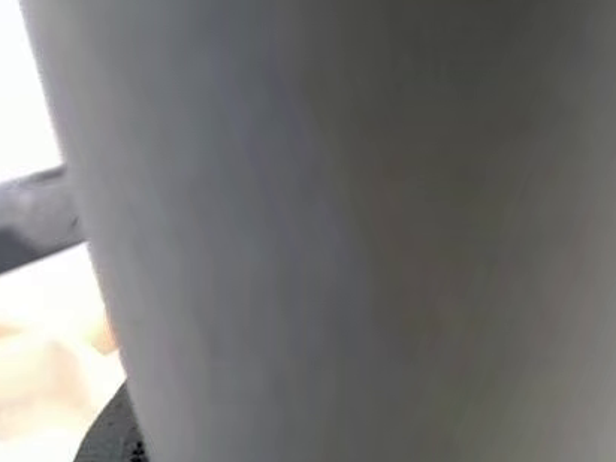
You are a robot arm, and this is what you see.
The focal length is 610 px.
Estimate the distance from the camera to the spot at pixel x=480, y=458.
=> 5.5 cm
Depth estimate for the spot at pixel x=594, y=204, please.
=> 4.8 cm
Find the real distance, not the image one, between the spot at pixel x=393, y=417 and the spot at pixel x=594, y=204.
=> 2.5 cm
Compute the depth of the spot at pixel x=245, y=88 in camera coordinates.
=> 4.7 cm
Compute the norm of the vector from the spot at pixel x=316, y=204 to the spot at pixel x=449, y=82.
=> 1.4 cm
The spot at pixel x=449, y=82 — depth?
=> 4.5 cm
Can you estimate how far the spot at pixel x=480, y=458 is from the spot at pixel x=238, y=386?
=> 2.3 cm
